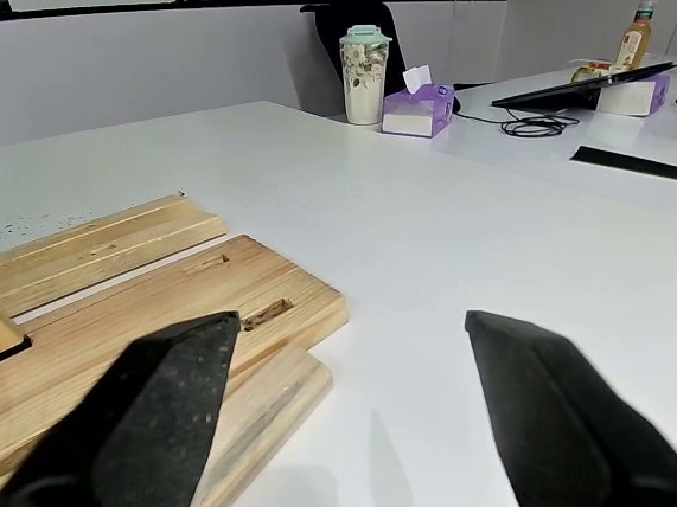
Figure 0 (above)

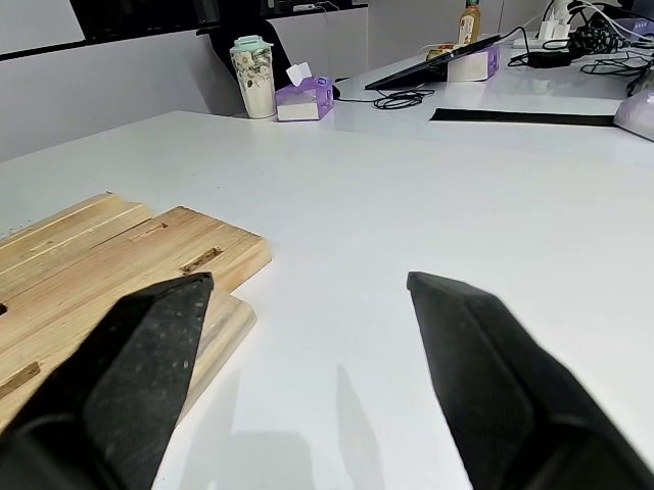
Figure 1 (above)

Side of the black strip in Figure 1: right.
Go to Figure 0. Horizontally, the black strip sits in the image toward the right.
